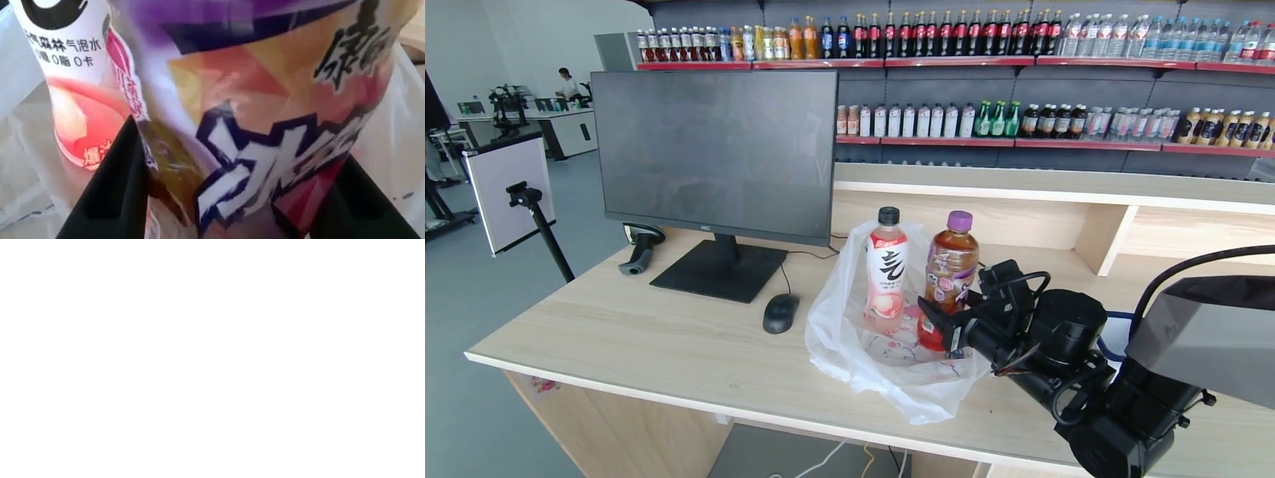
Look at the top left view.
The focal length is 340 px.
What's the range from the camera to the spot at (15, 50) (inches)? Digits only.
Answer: 7.2
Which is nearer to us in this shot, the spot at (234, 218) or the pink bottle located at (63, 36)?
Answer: spot at (234, 218)
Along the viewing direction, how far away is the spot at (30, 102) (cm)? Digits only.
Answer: 20.3
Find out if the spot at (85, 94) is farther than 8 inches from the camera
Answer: nope
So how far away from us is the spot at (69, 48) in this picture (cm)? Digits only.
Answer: 12.7
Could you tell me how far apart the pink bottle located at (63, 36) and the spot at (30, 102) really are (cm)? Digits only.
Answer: 10.0
